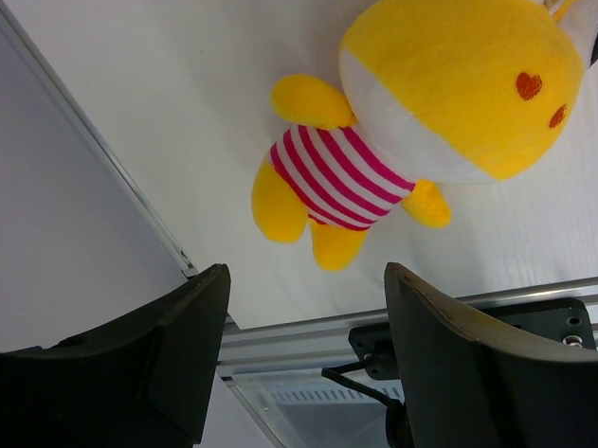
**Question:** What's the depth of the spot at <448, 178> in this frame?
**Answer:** 19.3 centimeters.

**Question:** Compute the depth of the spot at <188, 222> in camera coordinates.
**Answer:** 35.9 centimeters.

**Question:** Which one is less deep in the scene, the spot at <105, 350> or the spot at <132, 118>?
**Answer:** The spot at <105, 350>.

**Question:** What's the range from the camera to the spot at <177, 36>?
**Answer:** 26.2 centimeters.

